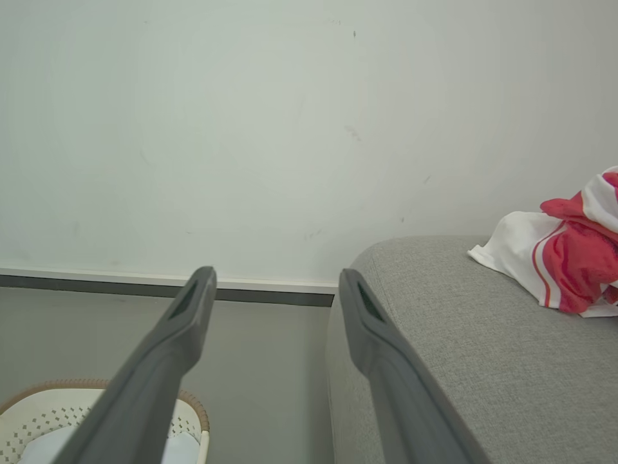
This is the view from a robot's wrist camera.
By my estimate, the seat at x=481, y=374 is 9.9 inches from the camera.
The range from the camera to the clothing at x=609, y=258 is 10.4 inches.
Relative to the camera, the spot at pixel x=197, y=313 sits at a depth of 3.3 inches.
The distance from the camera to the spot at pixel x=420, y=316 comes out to 12.6 inches.
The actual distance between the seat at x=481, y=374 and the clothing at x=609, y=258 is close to 5.6 inches.
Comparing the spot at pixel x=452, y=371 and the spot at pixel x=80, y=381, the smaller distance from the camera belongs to the spot at pixel x=452, y=371.
